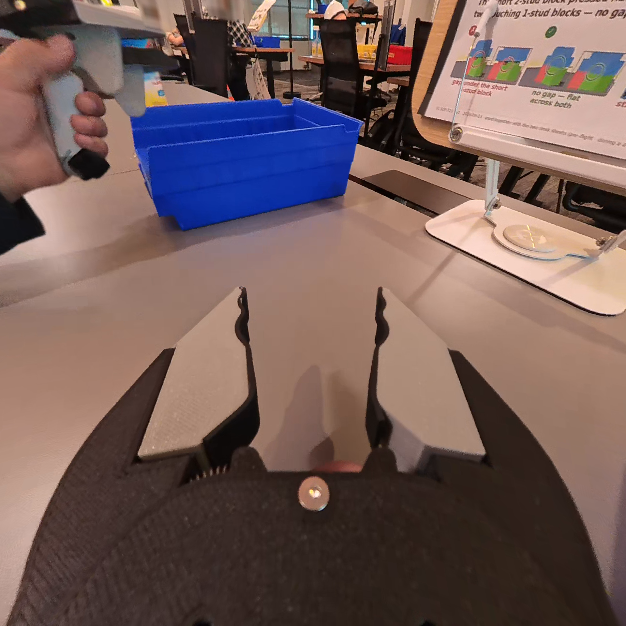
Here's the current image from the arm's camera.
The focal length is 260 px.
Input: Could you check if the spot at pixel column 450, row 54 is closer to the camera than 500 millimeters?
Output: yes
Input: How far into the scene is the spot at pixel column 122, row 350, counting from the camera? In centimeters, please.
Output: 22.0 centimeters
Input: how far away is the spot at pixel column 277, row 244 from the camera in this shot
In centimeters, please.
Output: 33.6 centimeters
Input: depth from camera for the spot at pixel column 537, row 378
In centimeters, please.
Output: 21.2 centimeters
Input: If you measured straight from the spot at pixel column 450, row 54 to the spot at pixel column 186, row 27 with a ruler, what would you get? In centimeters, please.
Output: 447.7 centimeters
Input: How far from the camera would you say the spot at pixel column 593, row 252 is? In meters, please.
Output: 0.319 meters
